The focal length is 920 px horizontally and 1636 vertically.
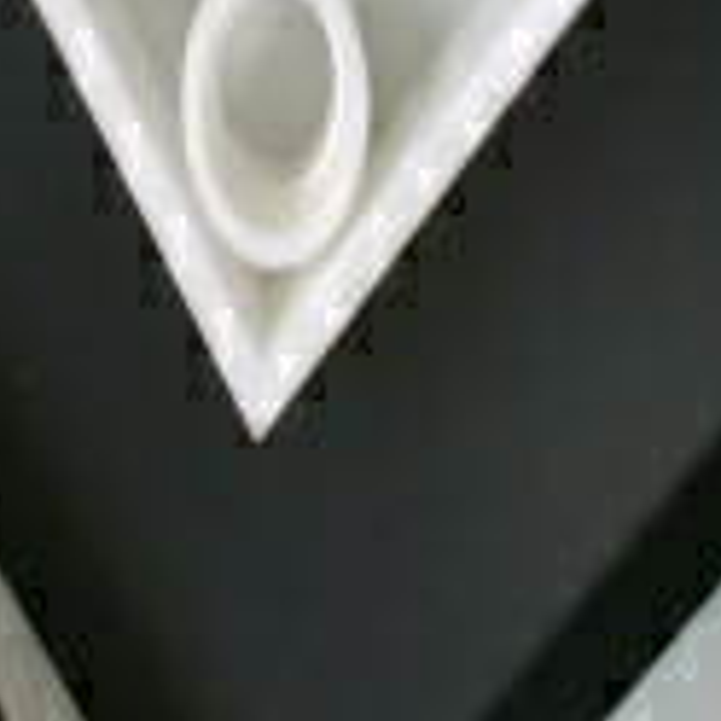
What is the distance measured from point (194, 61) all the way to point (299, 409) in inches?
2.28

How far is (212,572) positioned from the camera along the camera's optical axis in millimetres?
203

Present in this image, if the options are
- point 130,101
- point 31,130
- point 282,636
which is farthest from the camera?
point 282,636

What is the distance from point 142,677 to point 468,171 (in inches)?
3.77

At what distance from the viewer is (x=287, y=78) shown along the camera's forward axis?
0.181m

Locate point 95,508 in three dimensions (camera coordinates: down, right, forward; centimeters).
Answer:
(1.8, -5.7, 19.8)

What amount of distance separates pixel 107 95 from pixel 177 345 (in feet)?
0.166

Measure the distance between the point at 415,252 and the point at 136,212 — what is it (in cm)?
5.8

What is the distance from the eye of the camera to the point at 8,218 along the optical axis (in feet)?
0.606

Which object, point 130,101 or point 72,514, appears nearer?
point 130,101

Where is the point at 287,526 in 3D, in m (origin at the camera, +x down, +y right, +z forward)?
(0.020, -0.016, 0.201)

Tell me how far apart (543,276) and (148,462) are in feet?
0.286

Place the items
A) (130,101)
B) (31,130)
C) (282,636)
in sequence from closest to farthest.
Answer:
(130,101) → (31,130) → (282,636)

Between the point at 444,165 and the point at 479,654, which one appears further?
the point at 479,654

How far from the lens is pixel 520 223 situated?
0.630 feet

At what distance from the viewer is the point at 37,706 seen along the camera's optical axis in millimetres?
197

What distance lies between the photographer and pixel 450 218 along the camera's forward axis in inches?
7.51

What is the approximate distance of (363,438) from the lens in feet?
0.652

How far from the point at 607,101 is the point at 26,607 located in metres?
0.138

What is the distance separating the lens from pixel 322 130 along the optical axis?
0.594 ft

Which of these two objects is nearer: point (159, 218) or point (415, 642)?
point (159, 218)

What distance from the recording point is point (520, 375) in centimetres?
19.8

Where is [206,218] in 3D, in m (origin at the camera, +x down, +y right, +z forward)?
(-0.014, -0.027, 0.158)
